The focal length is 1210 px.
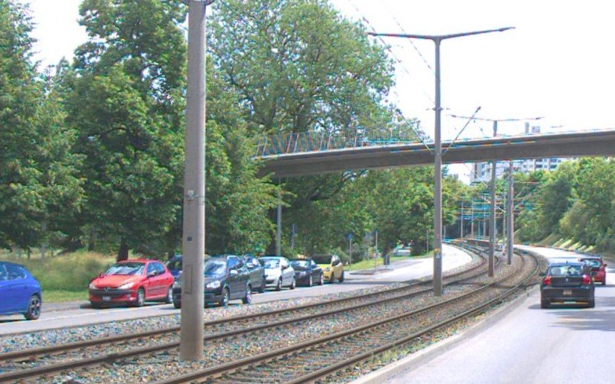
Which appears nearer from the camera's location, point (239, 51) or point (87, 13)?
point (87, 13)

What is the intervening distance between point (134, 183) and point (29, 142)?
8.31 metres

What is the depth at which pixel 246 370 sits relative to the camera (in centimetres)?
1760

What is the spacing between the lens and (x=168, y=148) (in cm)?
4785

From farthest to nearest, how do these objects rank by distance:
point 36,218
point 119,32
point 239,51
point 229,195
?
point 239,51
point 229,195
point 119,32
point 36,218

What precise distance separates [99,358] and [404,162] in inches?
1961

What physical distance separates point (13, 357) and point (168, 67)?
33.2 meters

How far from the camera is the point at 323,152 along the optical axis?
7516 cm

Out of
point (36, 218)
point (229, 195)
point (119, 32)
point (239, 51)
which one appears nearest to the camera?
point (36, 218)

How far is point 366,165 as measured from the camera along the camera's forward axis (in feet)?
223

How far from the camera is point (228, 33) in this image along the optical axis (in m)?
76.3

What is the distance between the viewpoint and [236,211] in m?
58.0

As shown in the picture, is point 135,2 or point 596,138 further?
point 596,138

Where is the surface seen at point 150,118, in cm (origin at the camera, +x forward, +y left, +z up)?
(4758, 605, 267)

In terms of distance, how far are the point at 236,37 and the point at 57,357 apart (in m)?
56.1

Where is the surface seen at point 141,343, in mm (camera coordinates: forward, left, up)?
(22839, 3101, -2711)

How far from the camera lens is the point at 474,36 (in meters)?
48.5

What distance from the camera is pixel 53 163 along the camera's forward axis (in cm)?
3929

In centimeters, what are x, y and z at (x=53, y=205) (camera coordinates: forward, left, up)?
(3828, 783, -41)

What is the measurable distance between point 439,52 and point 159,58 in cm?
1168

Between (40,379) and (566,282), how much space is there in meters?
23.4

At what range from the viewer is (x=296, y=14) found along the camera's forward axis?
241ft

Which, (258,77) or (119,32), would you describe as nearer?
(119,32)
